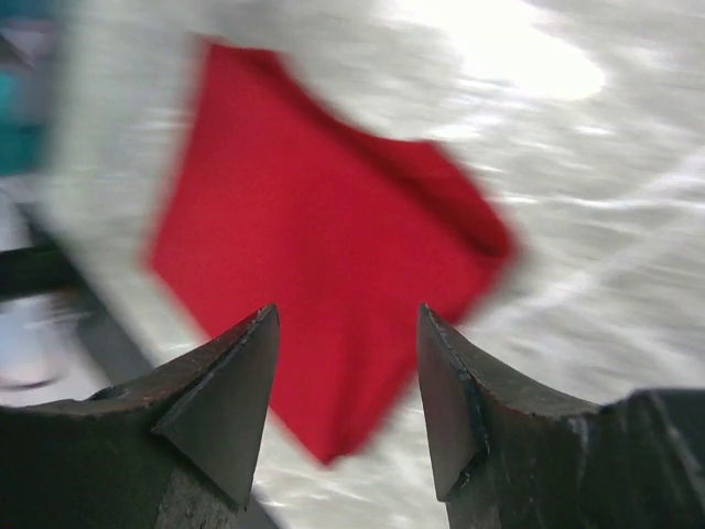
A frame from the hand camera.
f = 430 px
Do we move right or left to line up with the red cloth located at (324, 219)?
Left.
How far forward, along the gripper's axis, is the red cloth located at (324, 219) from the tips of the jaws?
12.4 cm.
